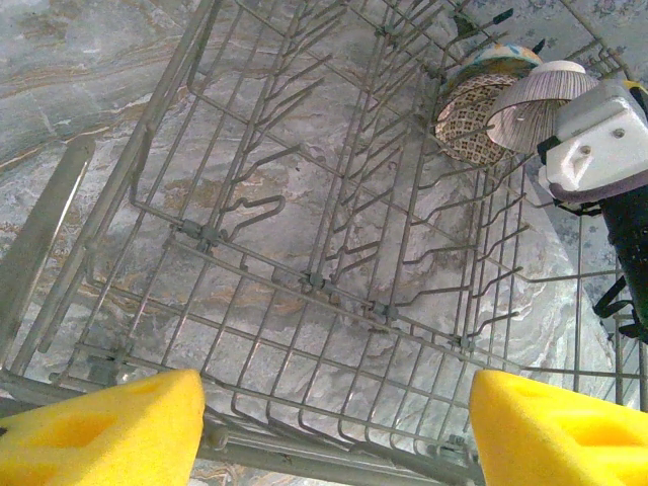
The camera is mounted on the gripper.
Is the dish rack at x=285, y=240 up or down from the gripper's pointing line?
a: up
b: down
b
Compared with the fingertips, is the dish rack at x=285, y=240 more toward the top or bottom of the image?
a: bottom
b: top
b
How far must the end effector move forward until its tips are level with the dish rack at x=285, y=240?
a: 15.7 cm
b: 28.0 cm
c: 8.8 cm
b
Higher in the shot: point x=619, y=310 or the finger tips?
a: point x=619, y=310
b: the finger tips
a
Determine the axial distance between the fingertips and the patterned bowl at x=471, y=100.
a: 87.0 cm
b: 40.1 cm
b
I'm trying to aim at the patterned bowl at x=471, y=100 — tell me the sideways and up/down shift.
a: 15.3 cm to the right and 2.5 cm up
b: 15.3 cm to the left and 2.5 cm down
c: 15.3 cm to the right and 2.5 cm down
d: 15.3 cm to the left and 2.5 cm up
a
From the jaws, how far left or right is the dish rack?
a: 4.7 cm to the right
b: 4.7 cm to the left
b
